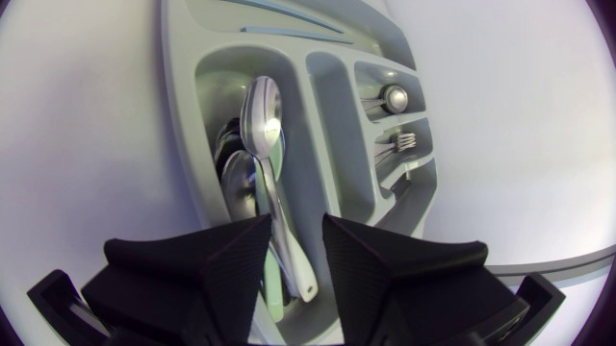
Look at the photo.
Distance of the spot at pixel <167, 160> from the lens? Use cm. Round it. Don't use digits.
Answer: Ten centimetres
Depth estimate for the spot at pixel <293, 115>, please. Use cm. Round it. Don't use digits.
Answer: Twelve centimetres
Guess how far the spot at pixel <345, 107> is from the lens. Use cm. Round it. Don't use digits.
Answer: Fifteen centimetres
nearer the camera? the spot at pixel <329, 146> or the spot at pixel <304, 114>
Answer: The spot at pixel <304, 114>
Find the depth of the spot at pixel <291, 54>. Use cm. Round it. Don't use digits.
Answer: Eleven centimetres
Could you estimate how far the spot at pixel <323, 319> is from the camera? Use cm. Round it. Don't use digits.
Answer: Thirteen centimetres
